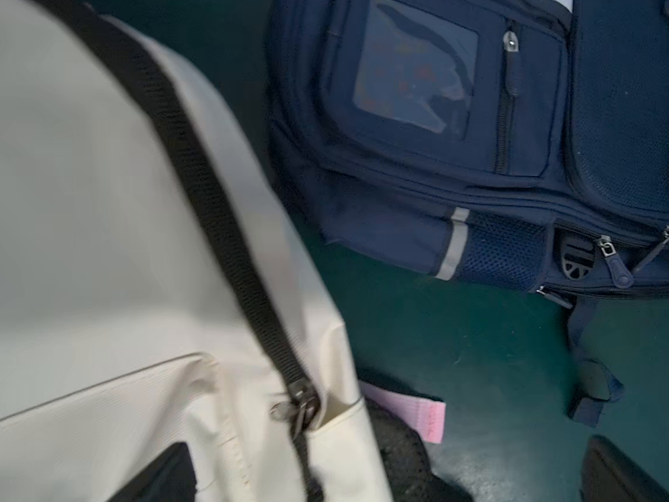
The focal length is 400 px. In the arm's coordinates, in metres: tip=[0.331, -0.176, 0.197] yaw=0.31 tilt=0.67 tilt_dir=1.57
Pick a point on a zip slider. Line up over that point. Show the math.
Zip slider: at (296, 404)
Spot straight below the gripper: (343, 356)
Offset right in the picture ≈ -0.020 m
Offset up in the picture ≈ -0.018 m
Picture right, in the arm's axes = (cos(yaw), sin(yaw)) = (cos(0.31), sin(0.31)) = (0.952, 0.305)
Picture up, in the arm's axes = (-sin(yaw), cos(yaw)) = (-0.305, 0.952)
Move = offset right · picture right + offset up · picture up = -0.020 · (0.952, 0.305) + (-0.018) · (-0.305, 0.952) = (-0.014, -0.023) m
New position = tip + move = (0.331, -0.176) + (-0.014, -0.023) = (0.317, -0.199) m
Length of the move = √((-0.014)² + (-0.023)²) = 0.027 m
Already lined up (within 0.02 m)? 0.027 ≥ 0.02, so no
